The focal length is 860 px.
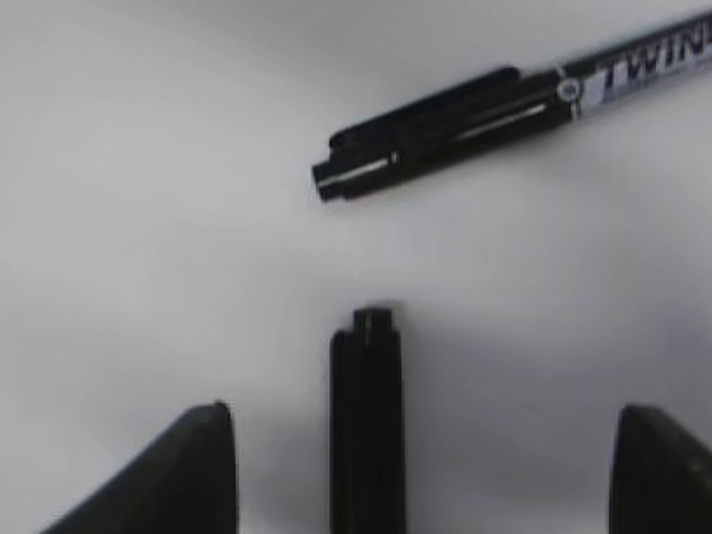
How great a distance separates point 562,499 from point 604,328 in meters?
0.034

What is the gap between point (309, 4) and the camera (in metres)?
0.173

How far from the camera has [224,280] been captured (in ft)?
0.578

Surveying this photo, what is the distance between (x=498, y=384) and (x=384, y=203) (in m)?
0.043

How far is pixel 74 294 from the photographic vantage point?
18.0cm

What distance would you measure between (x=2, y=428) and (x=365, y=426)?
76 mm

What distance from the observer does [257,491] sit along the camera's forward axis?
17.6cm

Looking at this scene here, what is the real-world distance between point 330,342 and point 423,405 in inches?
0.88

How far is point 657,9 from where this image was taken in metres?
0.165

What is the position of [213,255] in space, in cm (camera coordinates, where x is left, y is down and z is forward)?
(2.9, -0.2, 17.6)

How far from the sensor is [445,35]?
0.170 meters

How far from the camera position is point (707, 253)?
0.164 m

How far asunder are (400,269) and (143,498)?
8.8cm

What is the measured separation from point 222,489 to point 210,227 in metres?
0.074

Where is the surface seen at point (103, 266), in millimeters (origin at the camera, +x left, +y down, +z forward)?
(51, 0, 179)

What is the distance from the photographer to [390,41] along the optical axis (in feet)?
0.562

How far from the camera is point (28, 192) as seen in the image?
0.181 meters

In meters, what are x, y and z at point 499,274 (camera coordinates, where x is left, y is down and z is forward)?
(-0.029, 0.002, 0.169)
